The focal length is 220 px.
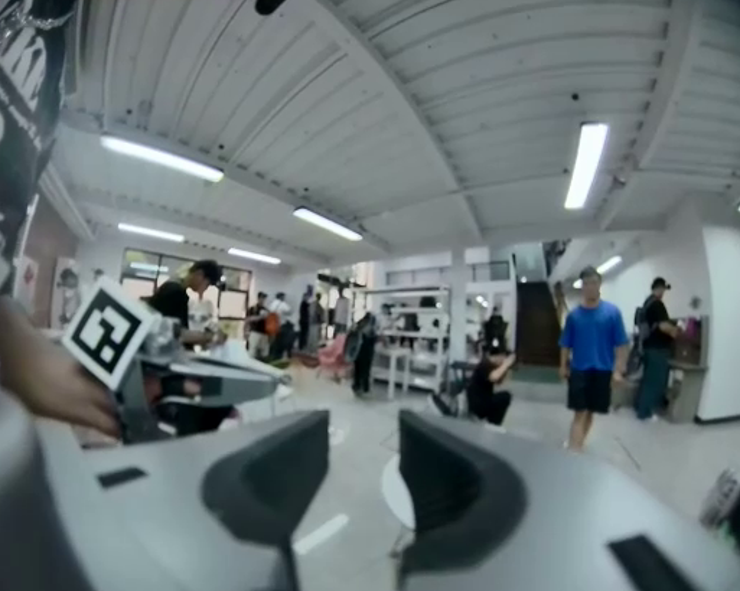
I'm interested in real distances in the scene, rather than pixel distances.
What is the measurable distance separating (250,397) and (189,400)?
0.190ft

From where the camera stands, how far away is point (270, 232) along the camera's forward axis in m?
4.104

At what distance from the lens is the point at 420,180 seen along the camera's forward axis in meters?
2.426

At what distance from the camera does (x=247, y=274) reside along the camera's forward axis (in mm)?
5625

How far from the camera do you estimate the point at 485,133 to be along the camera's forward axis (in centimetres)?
156.6

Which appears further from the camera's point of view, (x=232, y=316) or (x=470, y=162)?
(x=232, y=316)

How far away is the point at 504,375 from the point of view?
1.885 metres

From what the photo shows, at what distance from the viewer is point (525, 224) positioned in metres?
3.083

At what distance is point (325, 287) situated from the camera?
18.068 ft

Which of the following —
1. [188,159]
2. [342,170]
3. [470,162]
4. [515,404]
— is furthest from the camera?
[515,404]

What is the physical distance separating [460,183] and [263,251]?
4.246m

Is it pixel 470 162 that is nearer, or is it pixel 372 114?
pixel 372 114

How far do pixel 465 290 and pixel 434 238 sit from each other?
117.0 cm

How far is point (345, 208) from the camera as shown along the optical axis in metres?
3.164

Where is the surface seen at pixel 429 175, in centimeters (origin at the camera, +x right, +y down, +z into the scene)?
(68.6, -140.0, 230.5)

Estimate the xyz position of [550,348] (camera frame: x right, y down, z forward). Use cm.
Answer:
(427.1, 119.6, 418.2)

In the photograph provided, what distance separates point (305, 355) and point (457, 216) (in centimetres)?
454.1

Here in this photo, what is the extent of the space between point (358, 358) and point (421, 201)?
7.882 feet

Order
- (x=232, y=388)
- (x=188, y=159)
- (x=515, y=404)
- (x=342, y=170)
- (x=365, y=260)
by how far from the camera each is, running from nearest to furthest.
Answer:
(x=232, y=388)
(x=188, y=159)
(x=342, y=170)
(x=515, y=404)
(x=365, y=260)

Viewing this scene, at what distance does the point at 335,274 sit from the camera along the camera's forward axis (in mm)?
5577

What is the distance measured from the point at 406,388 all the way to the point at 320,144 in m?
3.562

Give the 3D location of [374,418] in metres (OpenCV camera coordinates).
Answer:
(0.058, 1.488, 2.375)

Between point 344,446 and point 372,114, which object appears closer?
point 372,114
